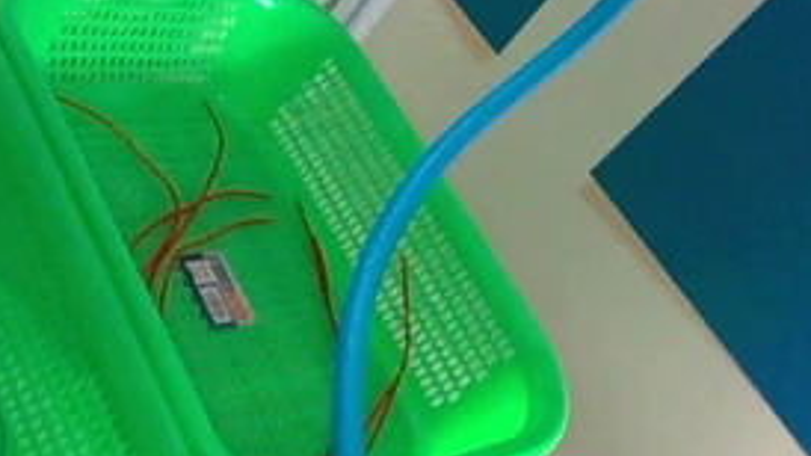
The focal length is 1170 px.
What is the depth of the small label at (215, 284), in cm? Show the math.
Real span ≈ 5.3 cm
Endpoints: (199, 252), (236, 326)
Span in the image = √((236 - 199)² + (326 - 252)²) = 83 px
Distance from the camera = focal length × real span / span in the image = 1170 × 5.3 / 83 = 74.7 cm
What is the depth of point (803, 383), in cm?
72.7
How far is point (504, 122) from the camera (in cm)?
85.4
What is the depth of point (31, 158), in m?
0.582
